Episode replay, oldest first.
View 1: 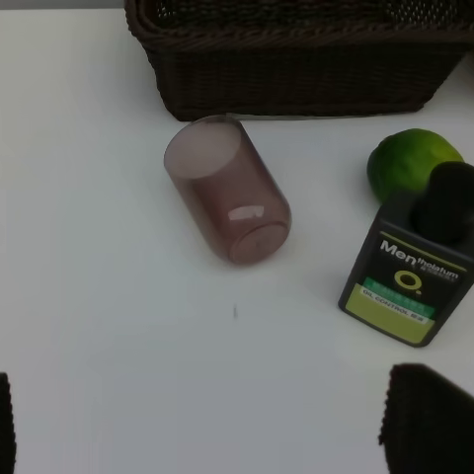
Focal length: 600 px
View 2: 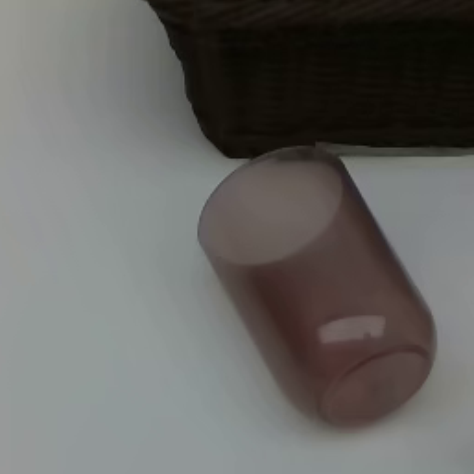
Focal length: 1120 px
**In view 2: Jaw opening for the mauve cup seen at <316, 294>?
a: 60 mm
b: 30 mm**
a

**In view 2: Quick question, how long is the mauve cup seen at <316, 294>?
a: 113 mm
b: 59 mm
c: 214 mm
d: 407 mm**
a

